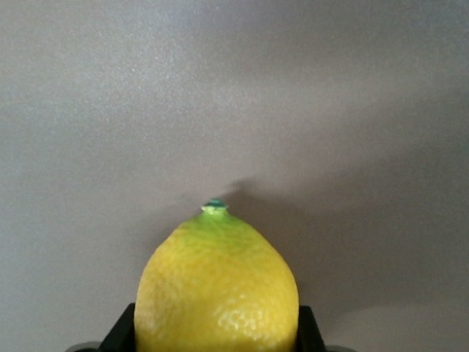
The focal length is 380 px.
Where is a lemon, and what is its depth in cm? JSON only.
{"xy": [217, 310], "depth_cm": 12.1}
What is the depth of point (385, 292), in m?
0.165
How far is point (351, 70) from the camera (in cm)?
13.4
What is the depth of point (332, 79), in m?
0.136
